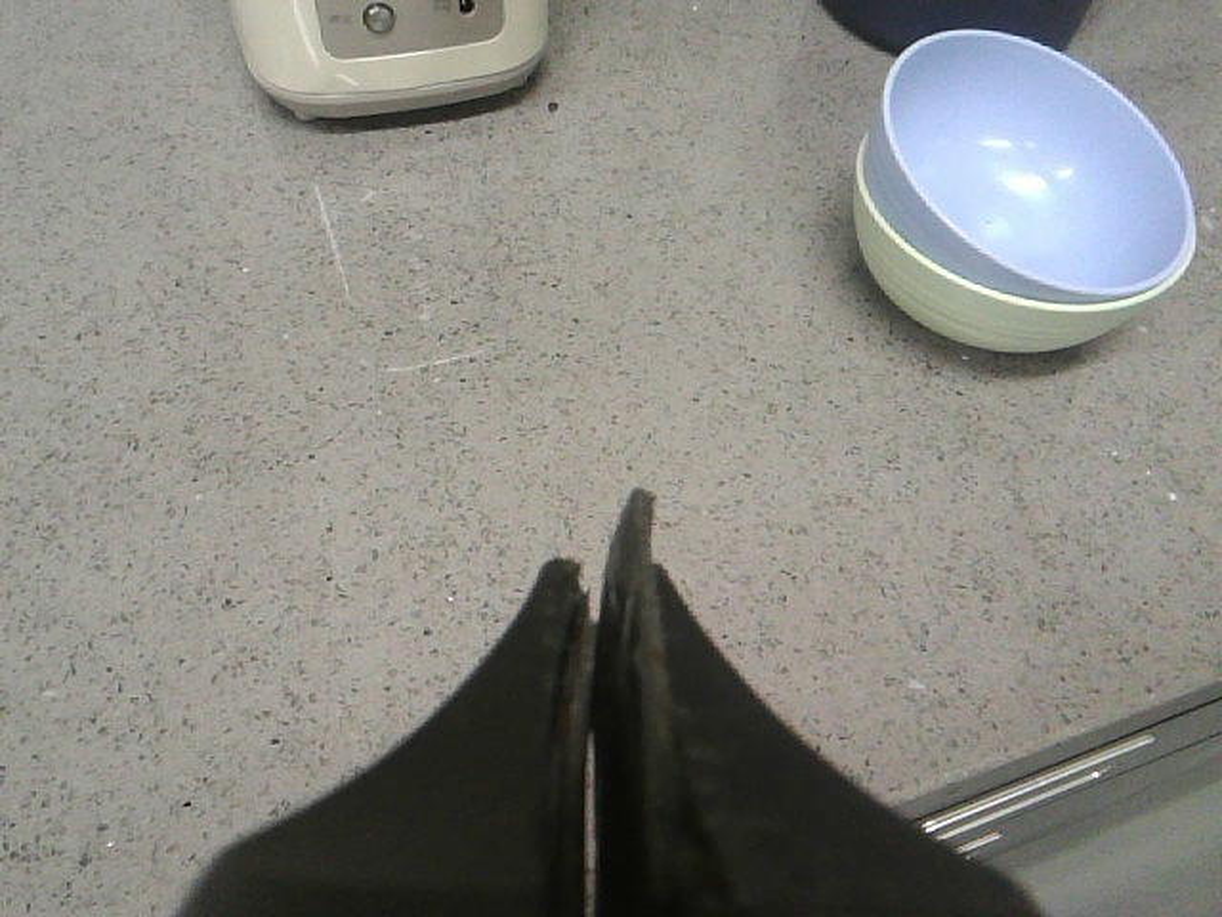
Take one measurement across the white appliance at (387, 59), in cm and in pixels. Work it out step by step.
True size ≈ 13.9 cm
Edges: (245, 59), (539, 59)
Apparent size = 539 - 245 = 294 px
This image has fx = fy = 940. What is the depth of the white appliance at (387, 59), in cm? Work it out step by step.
Distance from the camera = focal length × true size / apparent size = 940 × 13.9 / 294 = 44.4 cm
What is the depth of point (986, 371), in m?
0.396
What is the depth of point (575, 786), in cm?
7.7
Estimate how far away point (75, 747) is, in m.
0.288
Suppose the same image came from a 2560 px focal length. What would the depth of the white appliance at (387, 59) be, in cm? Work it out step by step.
Distance from the camera = focal length × true size / apparent size = 2560 × 13.9 / 294 = 121.0 cm
